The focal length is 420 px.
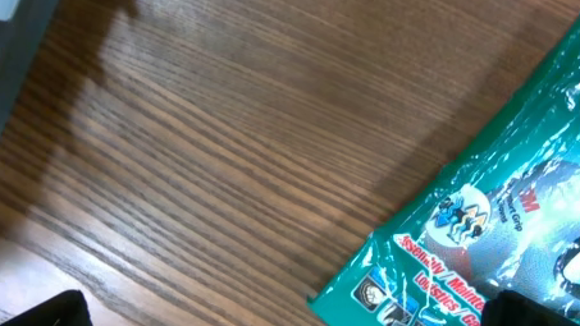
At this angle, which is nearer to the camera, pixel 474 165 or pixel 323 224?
pixel 474 165

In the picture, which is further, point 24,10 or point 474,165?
point 474,165

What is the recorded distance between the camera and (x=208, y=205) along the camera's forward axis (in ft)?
0.717

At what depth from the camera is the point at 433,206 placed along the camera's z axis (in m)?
0.200

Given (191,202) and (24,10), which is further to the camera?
(191,202)

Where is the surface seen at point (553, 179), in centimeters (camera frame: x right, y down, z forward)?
(12.6, 0.8, 19.6)

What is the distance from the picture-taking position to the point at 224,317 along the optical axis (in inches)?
8.98

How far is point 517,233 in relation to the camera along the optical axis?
200 millimetres

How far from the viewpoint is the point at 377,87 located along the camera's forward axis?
0.207m

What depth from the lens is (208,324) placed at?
22.9 centimetres

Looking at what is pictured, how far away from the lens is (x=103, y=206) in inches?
8.68

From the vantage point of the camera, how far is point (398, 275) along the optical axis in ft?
0.667

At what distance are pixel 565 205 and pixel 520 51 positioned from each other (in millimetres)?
78

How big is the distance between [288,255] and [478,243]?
3.75 inches

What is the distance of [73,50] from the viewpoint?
208mm

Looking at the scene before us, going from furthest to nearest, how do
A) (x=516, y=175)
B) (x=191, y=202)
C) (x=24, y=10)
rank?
1. (x=191, y=202)
2. (x=516, y=175)
3. (x=24, y=10)

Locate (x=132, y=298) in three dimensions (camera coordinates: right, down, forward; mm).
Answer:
(-87, 75, 228)

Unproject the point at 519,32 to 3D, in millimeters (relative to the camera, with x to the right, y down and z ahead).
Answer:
(112, -64, 201)

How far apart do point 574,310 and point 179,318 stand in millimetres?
204

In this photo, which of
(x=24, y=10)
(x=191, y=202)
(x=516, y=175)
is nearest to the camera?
(x=24, y=10)

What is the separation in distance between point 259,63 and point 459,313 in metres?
0.160

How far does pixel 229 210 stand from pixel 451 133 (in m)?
0.120

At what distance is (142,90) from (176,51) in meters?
0.026
